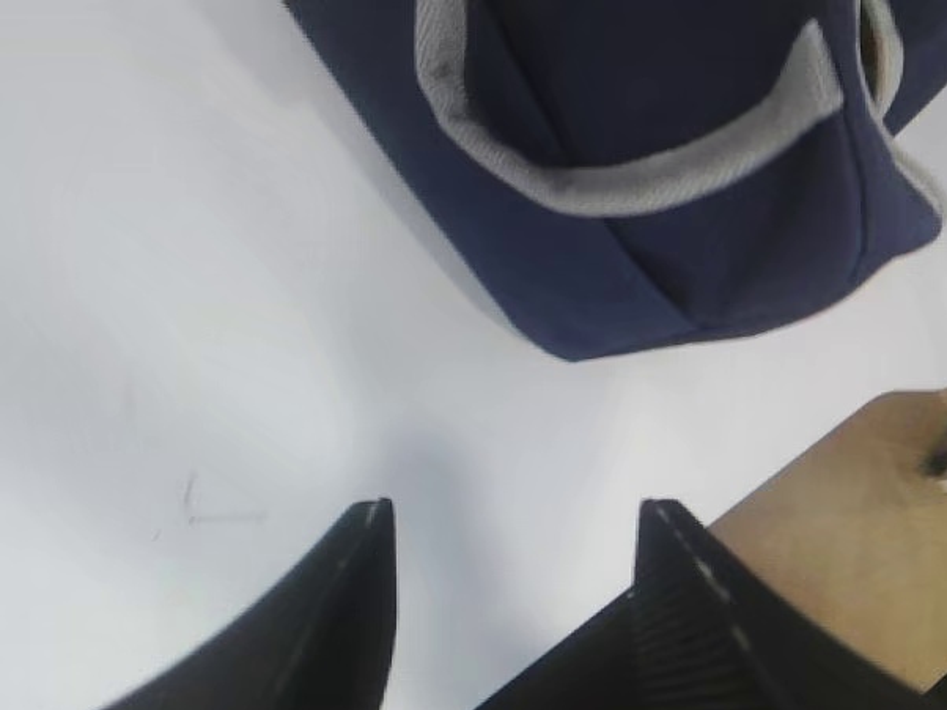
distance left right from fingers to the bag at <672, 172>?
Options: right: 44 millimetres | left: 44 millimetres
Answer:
right: 44 millimetres
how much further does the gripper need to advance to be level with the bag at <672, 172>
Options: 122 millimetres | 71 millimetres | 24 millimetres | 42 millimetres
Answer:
122 millimetres
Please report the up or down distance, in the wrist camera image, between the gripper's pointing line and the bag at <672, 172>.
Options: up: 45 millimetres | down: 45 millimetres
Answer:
up: 45 millimetres
